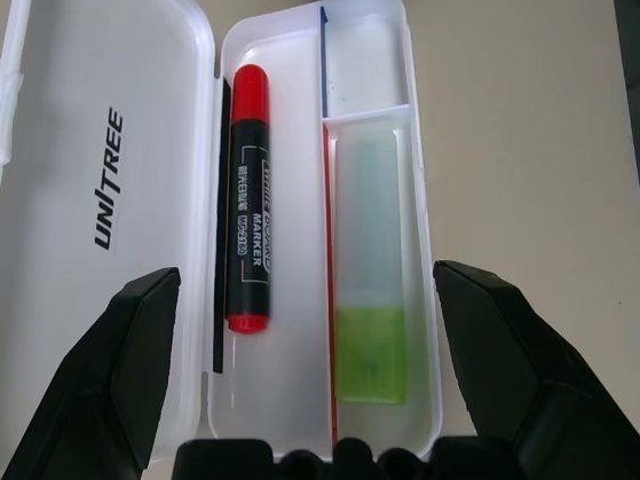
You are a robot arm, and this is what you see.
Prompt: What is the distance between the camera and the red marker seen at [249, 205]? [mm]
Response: ~190 millimetres

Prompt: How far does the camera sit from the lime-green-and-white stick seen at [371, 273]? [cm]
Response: ~18 centimetres

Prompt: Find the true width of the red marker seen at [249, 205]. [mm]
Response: ~18 millimetres

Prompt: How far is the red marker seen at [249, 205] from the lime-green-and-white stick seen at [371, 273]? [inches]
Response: ~2 inches

